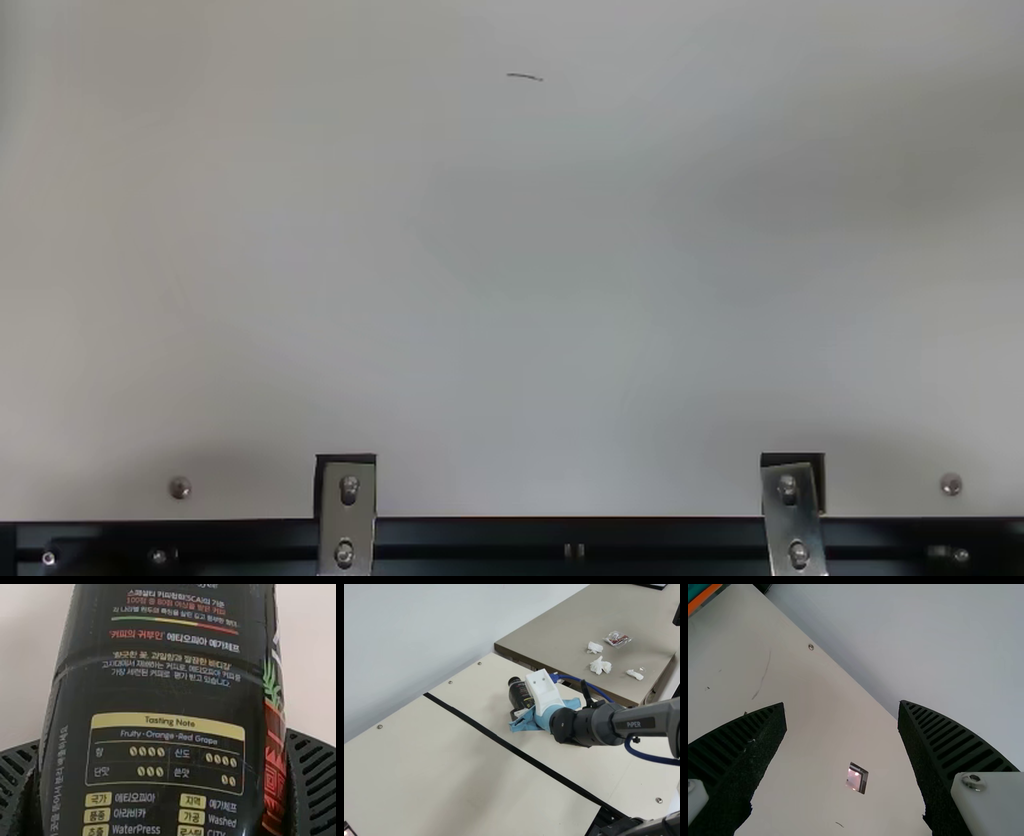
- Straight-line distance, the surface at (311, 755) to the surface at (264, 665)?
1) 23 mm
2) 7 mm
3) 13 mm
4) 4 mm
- 1
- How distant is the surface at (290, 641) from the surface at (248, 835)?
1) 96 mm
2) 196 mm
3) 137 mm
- 2
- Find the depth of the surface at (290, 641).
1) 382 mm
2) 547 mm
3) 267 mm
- 3
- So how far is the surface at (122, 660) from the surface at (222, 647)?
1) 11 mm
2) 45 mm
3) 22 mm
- 3
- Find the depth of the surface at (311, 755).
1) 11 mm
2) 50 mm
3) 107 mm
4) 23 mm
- 3
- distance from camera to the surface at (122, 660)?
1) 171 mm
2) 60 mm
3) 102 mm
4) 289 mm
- 3
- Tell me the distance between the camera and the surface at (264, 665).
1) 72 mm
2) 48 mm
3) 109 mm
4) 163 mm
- 3
